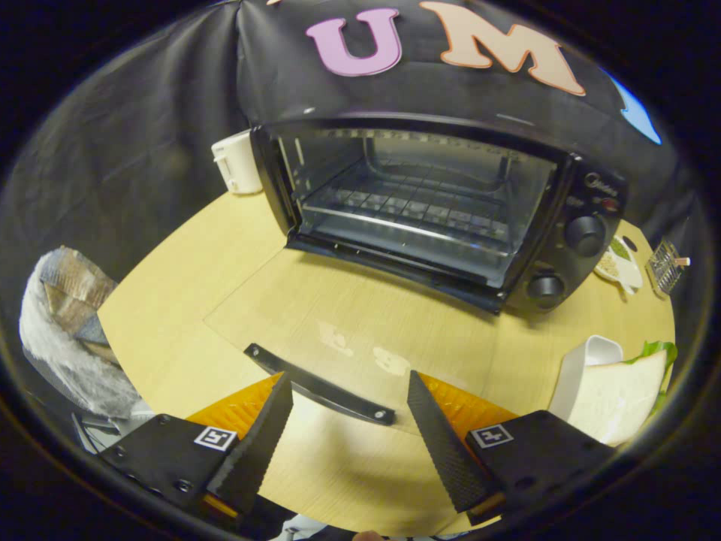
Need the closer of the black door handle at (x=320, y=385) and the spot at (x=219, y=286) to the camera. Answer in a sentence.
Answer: The nearer to the camera, of the black door handle at (x=320, y=385) and the spot at (x=219, y=286), is the black door handle at (x=320, y=385).
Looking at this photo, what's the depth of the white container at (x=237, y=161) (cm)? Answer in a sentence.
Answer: The z-distance from the camera to the white container at (x=237, y=161) is 42.5 cm.
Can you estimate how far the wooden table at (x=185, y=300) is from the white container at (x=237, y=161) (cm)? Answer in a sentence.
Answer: The straight-line distance between the white container at (x=237, y=161) and the wooden table at (x=185, y=300) is 34.0 cm.
